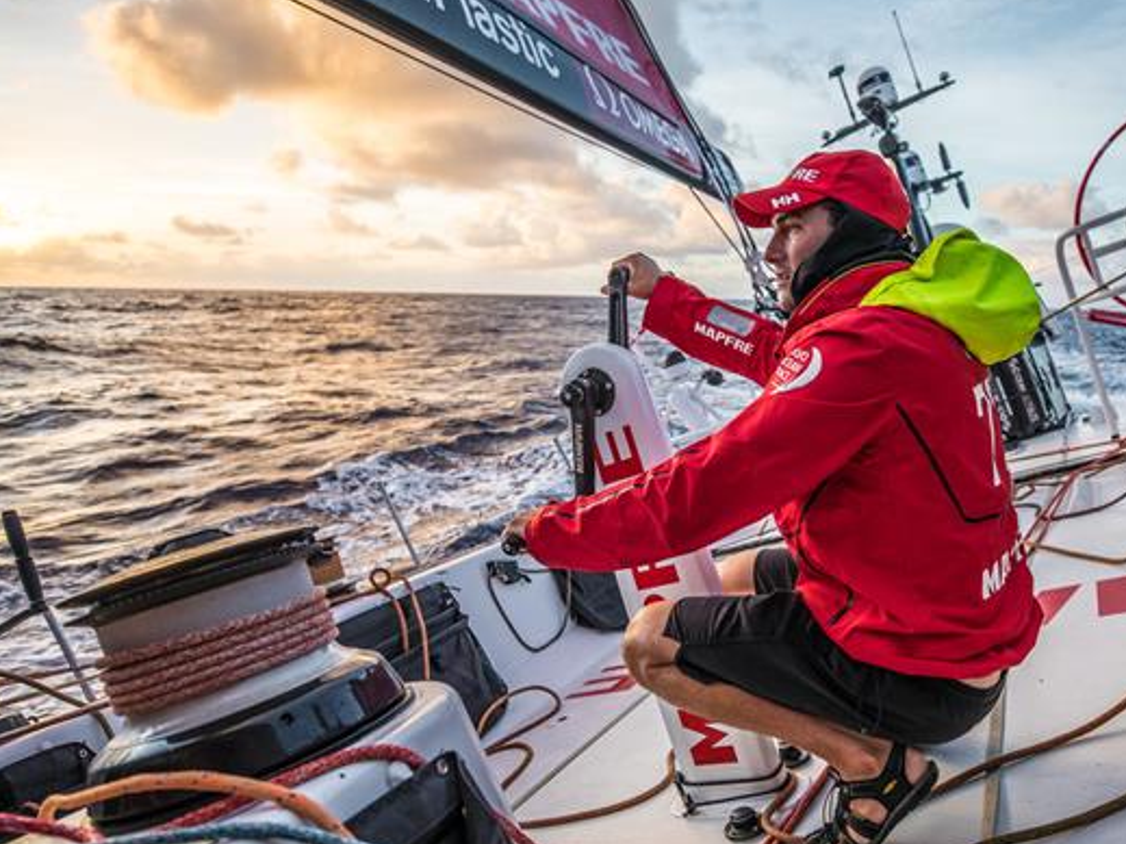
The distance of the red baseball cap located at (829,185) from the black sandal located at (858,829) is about 91 centimetres.
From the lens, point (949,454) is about 116 centimetres away.
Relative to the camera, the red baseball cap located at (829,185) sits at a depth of 136 centimetres.
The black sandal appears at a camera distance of 125 centimetres.
